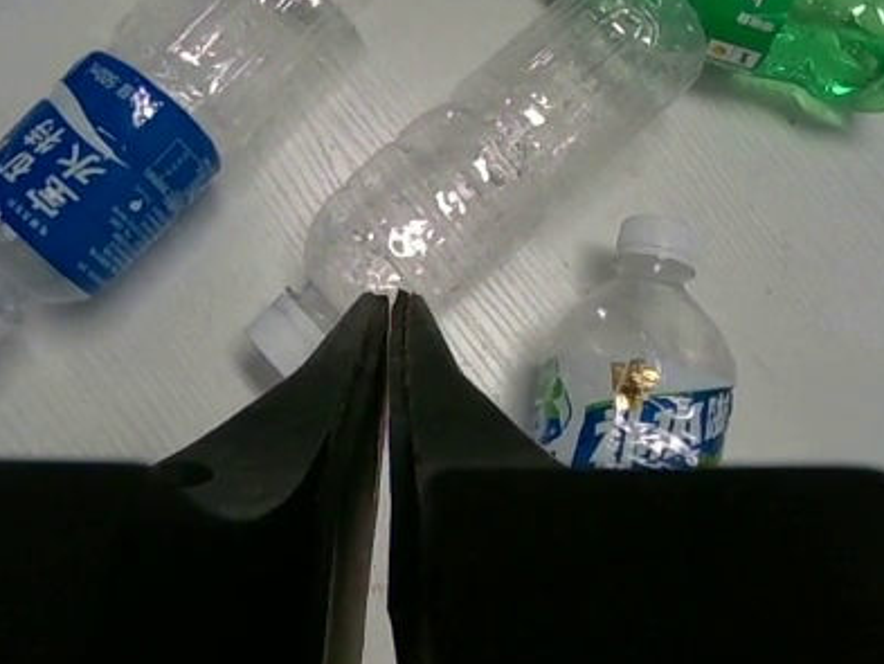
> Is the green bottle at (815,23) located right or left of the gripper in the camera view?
right
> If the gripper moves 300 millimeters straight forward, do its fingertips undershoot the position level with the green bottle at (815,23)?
Nope.
